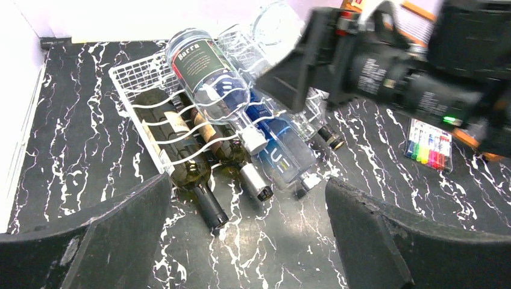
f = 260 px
**Question:** Quick check: fingertips to the wine bottle near (190, 174), along the approach axis, how far? Answer in centimeters.
**Answer:** roughly 16.4 cm

**Question:** Quick check: fingertips to the silver cap near (260, 189), along the approach axis, how far? Answer in centimeters.
**Answer:** roughly 15.5 cm

**Question:** Is the silver cap near (260, 189) positioned to the left or right of the gripper in this frame?
**Answer:** right

